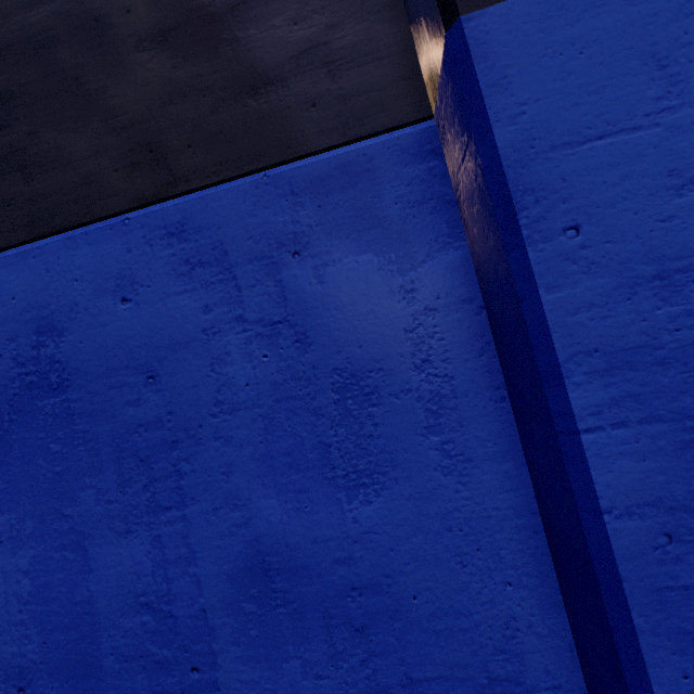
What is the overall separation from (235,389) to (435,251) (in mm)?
1272

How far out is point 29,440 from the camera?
2020 mm

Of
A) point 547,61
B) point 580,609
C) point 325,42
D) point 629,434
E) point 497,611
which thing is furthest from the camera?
point 325,42

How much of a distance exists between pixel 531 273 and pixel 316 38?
1.85 meters

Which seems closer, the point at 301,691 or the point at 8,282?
the point at 301,691

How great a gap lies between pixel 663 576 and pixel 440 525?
0.80 metres

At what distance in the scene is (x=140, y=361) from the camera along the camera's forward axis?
1957mm

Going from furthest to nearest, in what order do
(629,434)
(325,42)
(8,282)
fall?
(8,282)
(325,42)
(629,434)

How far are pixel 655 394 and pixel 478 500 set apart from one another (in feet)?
2.81

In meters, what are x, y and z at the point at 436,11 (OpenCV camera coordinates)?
(0.37, -1.37, 1.42)

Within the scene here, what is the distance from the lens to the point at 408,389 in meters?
1.73

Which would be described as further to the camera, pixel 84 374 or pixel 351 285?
pixel 84 374

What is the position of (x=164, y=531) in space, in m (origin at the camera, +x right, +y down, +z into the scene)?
(-0.98, 0.99, 1.86)

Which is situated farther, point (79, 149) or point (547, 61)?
point (79, 149)

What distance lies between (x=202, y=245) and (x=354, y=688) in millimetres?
2377

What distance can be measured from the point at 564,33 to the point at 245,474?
90.8 inches

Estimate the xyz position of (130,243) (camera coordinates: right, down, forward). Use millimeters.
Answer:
(-1264, -605, 2027)

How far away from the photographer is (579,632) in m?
1.44

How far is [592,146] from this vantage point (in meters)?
1.21

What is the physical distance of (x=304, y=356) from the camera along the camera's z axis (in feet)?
5.97

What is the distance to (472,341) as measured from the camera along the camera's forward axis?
170 centimetres

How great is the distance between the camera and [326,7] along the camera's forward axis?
6.44 feet

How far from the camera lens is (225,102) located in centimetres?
201
